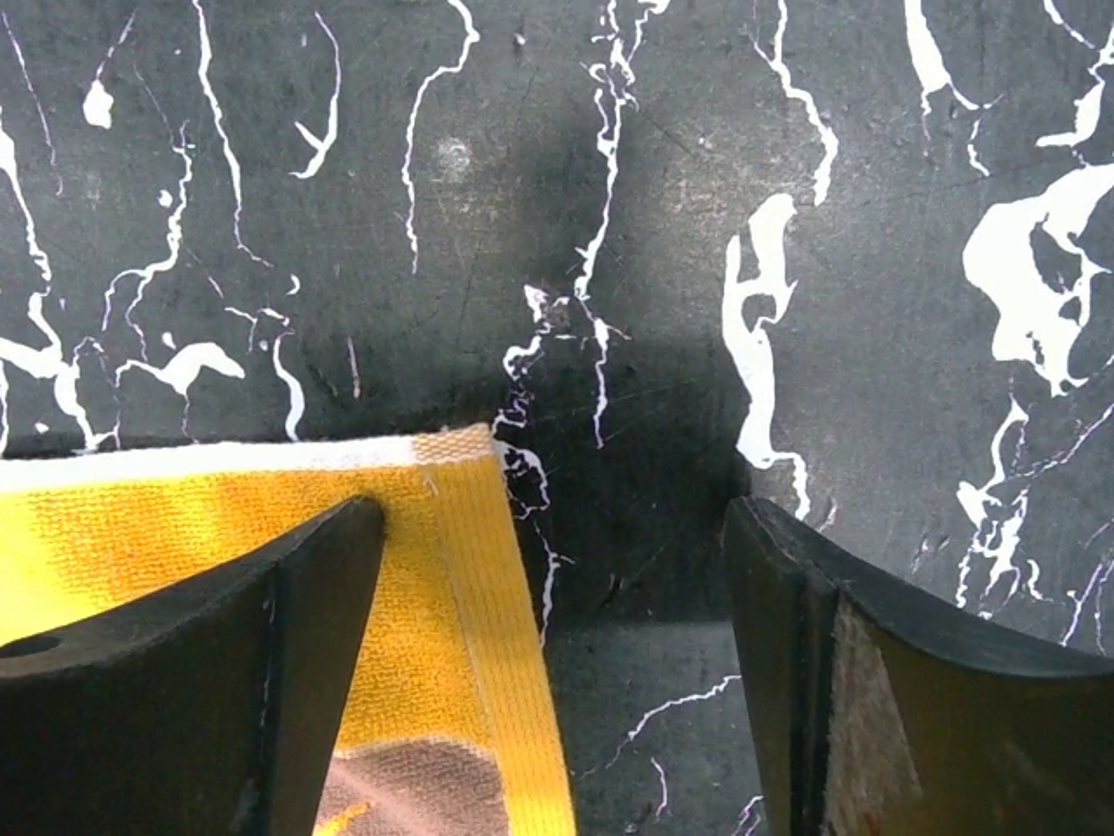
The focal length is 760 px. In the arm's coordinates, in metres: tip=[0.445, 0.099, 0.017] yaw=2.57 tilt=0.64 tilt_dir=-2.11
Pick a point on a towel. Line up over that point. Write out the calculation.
Towel: pixel (4, 547)
Where the gripper would land: (552, 506)
Gap right in the image: about -0.112 m
Gap up in the image: about -0.008 m
Image right, in the arm's axes = (cos(yaw), sin(yaw)) = (cos(2.57), sin(2.57)) = (-0.841, 0.541)
Image up, in the arm's axes = (-sin(yaw), cos(yaw)) = (-0.541, -0.841)
Move = gap right * image right + gap up * image up = -0.112 * (-0.841, 0.541) + (-0.008) * (-0.541, -0.841) = (0.099, -0.054) m
Goal = tip + move = (0.445, 0.099) + (0.099, -0.054) = (0.544, 0.045) m
Length of the move = sqrt(0.099^2 + (-0.054)^2) = 0.113 m
Lined up to begin with (within 0.02 m)? 0.113 >= 0.02, so no
